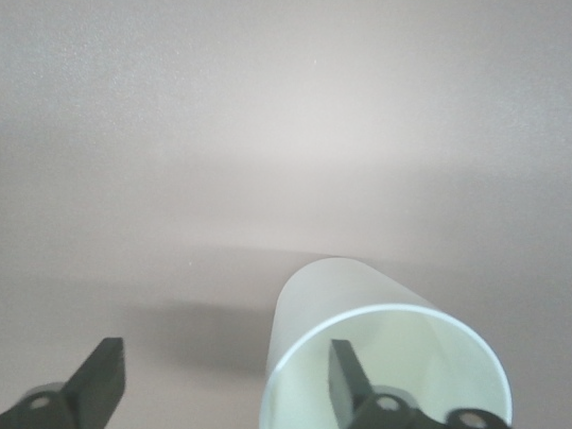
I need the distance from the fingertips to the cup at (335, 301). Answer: 5.7 cm
